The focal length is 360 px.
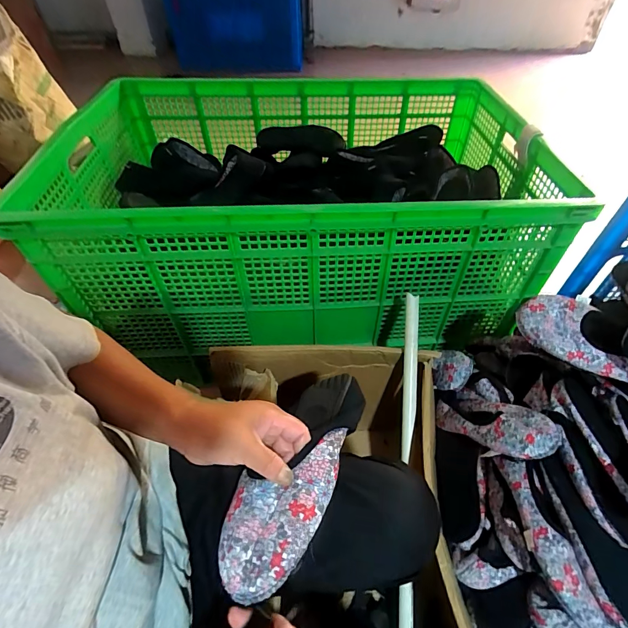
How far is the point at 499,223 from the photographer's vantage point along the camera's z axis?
24.61 inches

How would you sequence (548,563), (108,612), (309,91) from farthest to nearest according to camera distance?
(309,91), (548,563), (108,612)

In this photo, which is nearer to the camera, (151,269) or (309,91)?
(151,269)

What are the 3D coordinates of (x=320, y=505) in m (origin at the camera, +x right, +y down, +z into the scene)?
(0.007, 0.173, 0.330)

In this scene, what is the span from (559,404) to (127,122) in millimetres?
1256

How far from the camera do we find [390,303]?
2.521 ft

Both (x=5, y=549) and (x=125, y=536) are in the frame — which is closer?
(x=5, y=549)

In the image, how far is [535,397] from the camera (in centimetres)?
63.1

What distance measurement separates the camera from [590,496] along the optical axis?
1.614 ft

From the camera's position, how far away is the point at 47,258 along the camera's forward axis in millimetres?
655

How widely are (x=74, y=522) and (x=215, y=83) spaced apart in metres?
1.090

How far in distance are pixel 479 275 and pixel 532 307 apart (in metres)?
0.181

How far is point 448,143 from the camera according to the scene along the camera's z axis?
112.2 centimetres

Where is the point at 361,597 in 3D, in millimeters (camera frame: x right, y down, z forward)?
(89, 517, 661)

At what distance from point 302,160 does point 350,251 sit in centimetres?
48.5

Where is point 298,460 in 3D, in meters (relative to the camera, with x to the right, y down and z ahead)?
(-0.014, 0.143, 0.358)

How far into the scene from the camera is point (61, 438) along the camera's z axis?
0.284 metres

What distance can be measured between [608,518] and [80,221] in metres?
0.887

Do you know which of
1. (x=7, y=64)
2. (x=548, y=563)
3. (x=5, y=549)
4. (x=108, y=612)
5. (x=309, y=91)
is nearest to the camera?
(x=5, y=549)

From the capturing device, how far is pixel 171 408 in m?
0.354

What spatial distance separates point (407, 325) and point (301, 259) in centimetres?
23.2

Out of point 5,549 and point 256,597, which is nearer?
point 5,549

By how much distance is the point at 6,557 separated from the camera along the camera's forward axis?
0.226m
